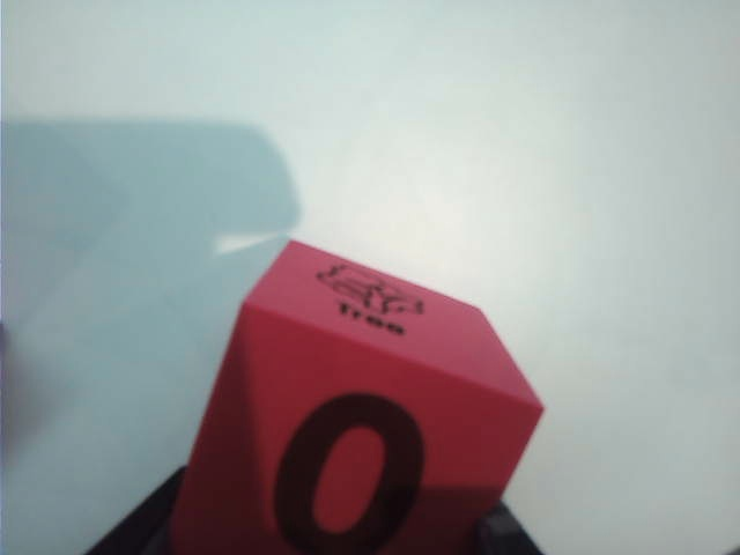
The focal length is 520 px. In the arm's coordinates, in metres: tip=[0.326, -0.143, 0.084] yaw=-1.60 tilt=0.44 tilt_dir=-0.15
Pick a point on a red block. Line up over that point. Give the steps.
Red block: at (374, 413)
Going straight down, the gripper lands at: (328, 489)
Error right in the image ≈ 0.007 m
Error up in the image ≈ 0.018 m
Image right, in the arm's axes = (cos(yaw), sin(yaw)) = (cos(-1.60), sin(-1.60)) = (-0.029, -1.000)
Image up, in the arm's axes = (-sin(yaw), cos(yaw)) = (1.000, -0.029)
Move = error right * image right + error up * image up = 0.007 * (-0.029, -1.000) + 0.018 * (1.000, -0.029) = (0.018, -0.008) m
Goal = tip + move = (0.326, -0.143) + (0.018, -0.008) = (0.344, -0.151) m
Length of the move = sqrt(0.018^2 + (-0.008)^2) = 0.01970 m
Lined up to begin with (within 0.02 m)? 0.01970 < 0.02, so yes
